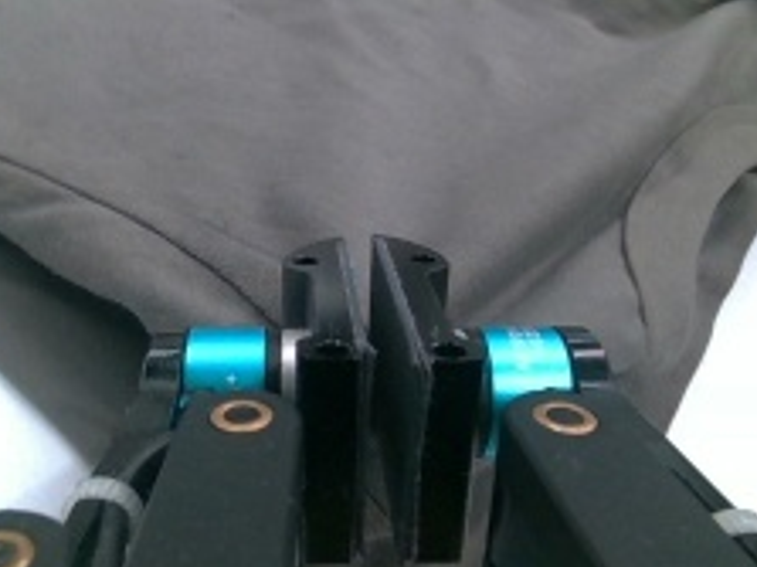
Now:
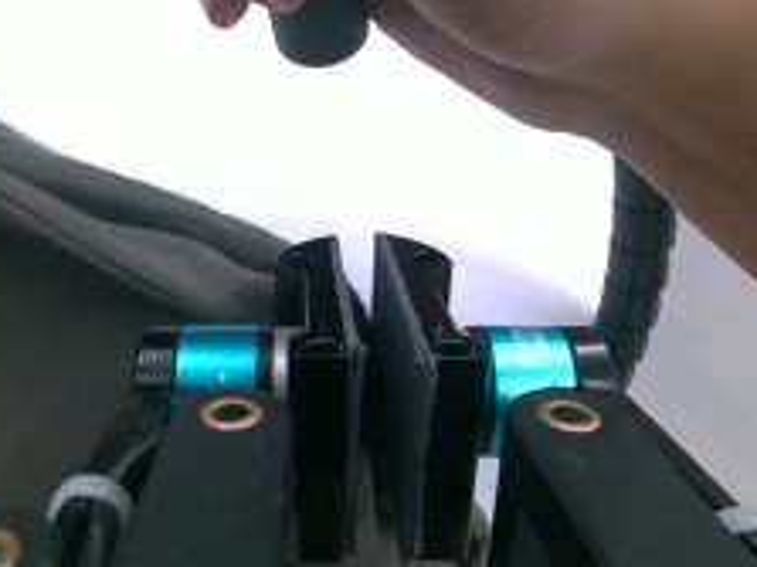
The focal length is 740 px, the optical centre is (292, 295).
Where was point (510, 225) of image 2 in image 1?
out of view
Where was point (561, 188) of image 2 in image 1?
out of view
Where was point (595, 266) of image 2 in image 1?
out of view
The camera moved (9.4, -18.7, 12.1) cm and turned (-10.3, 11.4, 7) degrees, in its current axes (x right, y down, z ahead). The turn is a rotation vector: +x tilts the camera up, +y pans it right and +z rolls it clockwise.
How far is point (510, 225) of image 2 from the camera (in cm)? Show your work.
In image 1: out of view, so can't triangulate
Estimated depth ≈ 26.9 cm
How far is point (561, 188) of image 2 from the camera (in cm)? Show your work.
In image 1: out of view, so can't triangulate
Estimated depth ≈ 29.2 cm
